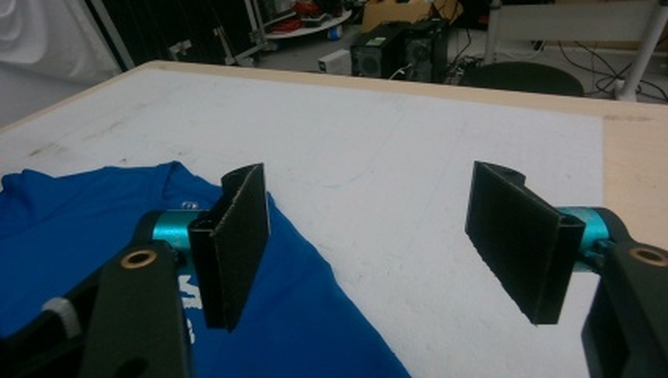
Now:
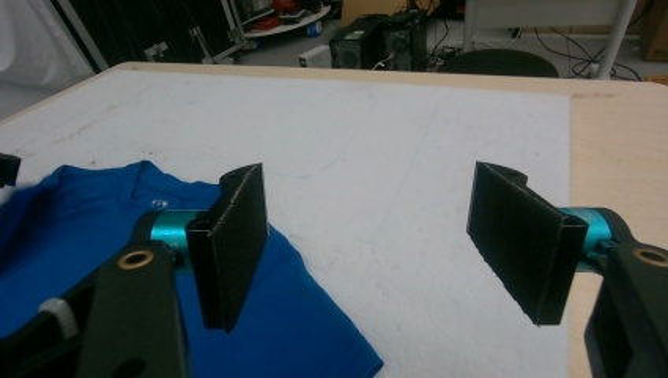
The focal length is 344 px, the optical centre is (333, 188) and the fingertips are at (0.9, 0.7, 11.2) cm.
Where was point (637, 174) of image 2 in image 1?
out of view
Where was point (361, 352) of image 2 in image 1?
[390, 368]
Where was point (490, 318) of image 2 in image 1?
[521, 343]
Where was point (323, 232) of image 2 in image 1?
[352, 244]
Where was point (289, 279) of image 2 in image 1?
[318, 290]
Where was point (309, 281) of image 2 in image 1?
[339, 293]
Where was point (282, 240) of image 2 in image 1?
[312, 250]
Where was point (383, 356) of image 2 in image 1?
[413, 374]
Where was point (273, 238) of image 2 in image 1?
[300, 247]
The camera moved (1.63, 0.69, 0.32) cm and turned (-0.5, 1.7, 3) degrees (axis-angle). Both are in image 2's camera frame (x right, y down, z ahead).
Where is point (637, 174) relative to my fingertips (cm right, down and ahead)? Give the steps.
Match in image 1: out of view, so can't triangulate
Estimated depth ≈ 26.1 cm
Right of the camera ≈ 23.3 cm
Down from the camera ≈ -1.1 cm
Offset = (right, down, depth) - fingertips = (23.3, -1.1, 26.1) - (0.9, 0.7, 11.2) = (22.4, -1.8, 14.9) cm
Would closing now pinch that exact spot? no
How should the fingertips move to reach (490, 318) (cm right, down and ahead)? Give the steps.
Match in image 1: (521, 343)
Lens distortion: small
Without the rotation = (521, 343) rotated by (0.5, -1.7, -3) degrees = (515, 327)
Parallax in x = 515 - 490 = 25 px
Pixels from centre = 515 - 333 = 182 px
Depth = (focal length · move right - pixels from centre · move ahead) / parallax = (344 · 1.63 - 182 · 0.32) / 25 = (560.72 - 58.24) / 25 = 502.48 / 25 = 20.1 cm
Right of the camera ≈ 9.3 cm
Down from the camera ≈ 7.7 cm
Offset = (right, down, depth) - fingertips = (9.3, 7.7, 20.1) - (0.9, 0.7, 11.2) = (8.4, 7.0, 8.9) cm
Would closing now pinch that exact spot? no
